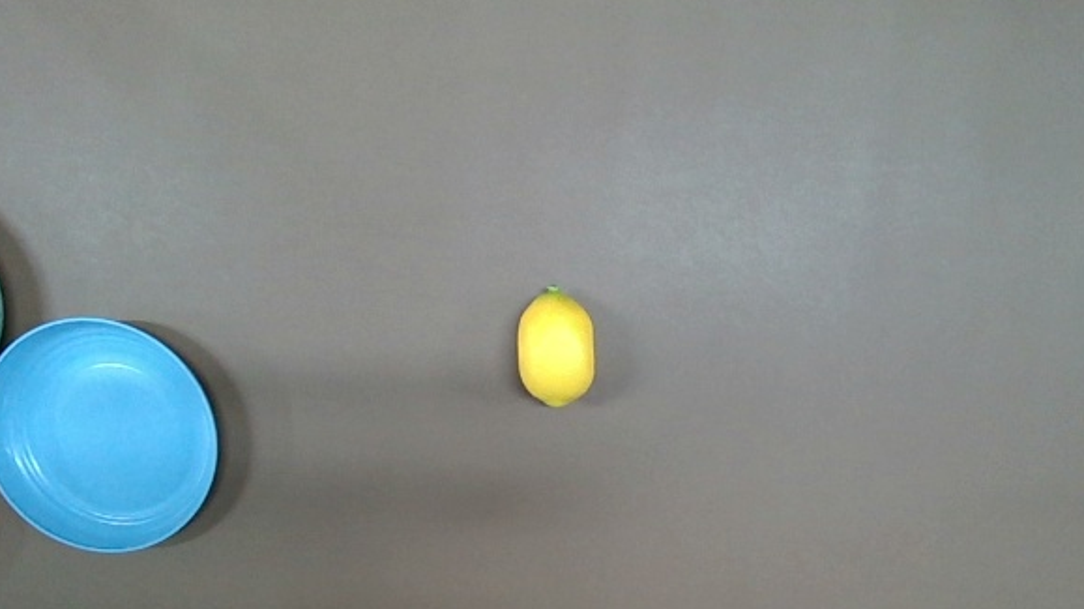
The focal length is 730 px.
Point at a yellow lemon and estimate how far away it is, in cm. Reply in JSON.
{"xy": [553, 326], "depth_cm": 54.3}
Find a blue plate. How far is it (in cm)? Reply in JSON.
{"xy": [96, 420], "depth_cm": 60.7}
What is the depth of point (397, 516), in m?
0.63
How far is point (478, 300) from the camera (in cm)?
59.5
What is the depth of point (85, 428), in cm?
60.8
